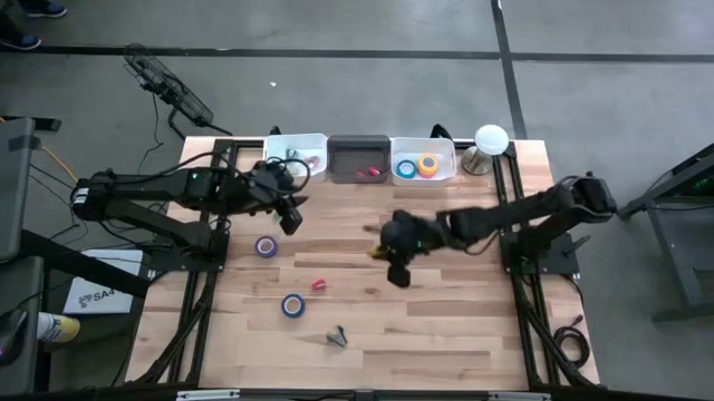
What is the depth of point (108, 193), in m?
0.645
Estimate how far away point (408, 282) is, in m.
0.794
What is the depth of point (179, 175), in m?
0.645
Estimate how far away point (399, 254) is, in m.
0.816
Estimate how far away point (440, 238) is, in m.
0.725
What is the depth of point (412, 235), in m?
0.706
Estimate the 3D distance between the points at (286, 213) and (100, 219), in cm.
38.4
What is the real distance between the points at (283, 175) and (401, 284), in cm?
34.9
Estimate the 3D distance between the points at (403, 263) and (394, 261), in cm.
2.2
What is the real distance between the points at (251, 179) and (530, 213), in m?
0.521
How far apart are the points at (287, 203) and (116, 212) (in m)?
0.353
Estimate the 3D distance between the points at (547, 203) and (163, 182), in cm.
71.0
